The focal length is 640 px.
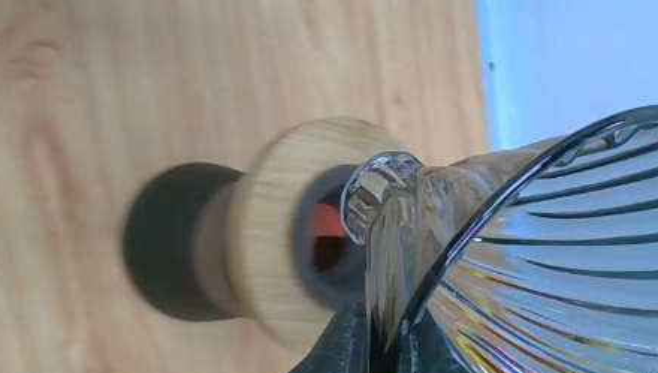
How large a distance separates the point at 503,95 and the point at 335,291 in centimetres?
35.4

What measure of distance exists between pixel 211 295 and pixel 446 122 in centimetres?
28.3

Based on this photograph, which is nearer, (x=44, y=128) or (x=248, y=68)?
(x=44, y=128)

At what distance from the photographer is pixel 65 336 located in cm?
33.5

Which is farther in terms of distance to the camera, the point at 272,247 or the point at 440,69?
the point at 440,69

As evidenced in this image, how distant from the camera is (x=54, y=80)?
13.33 inches

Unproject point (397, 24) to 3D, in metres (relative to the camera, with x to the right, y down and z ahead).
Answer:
(0.051, -0.117, 0.479)

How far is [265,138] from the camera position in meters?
0.41

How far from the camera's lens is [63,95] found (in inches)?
13.41

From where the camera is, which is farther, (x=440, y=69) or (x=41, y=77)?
(x=440, y=69)

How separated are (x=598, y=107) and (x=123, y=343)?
1.247 feet

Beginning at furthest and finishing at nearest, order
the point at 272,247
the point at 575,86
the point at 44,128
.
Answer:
the point at 575,86 > the point at 44,128 > the point at 272,247

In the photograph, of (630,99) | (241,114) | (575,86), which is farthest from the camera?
(575,86)

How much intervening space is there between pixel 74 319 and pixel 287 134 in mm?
170

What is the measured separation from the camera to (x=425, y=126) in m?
0.49

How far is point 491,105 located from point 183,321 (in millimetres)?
326

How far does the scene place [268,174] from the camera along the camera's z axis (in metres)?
0.24

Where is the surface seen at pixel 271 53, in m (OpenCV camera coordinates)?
(-0.035, -0.082, 0.415)

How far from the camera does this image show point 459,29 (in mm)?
519

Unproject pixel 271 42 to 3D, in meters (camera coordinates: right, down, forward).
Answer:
(-0.035, -0.089, 0.415)

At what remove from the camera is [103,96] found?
0.35 metres

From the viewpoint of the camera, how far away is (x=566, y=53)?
507 mm

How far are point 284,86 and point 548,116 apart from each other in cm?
23.5
